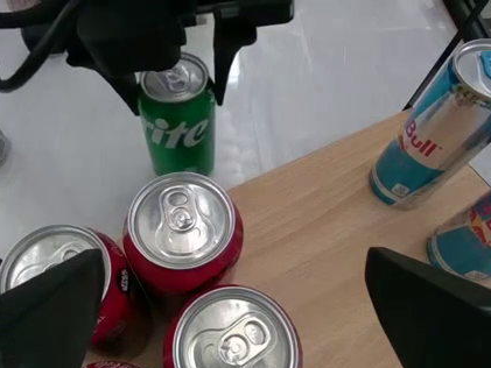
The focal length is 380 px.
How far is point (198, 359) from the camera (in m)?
0.168
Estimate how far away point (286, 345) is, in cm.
17.0
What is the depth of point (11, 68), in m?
0.467
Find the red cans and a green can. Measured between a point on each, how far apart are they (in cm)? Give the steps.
Red cans: at (182, 242), depth ~ 18.7 cm
Green can: at (177, 117), depth ~ 28.9 cm
Offset across the image ~ 8.7 cm
Depth offset = 28.9 - 18.7 = 10.2 cm
Distance = sqrt(offset across the image**2 + depth offset**2) = sqrt(8.7**2 + 10.2**2) = 13.4 cm
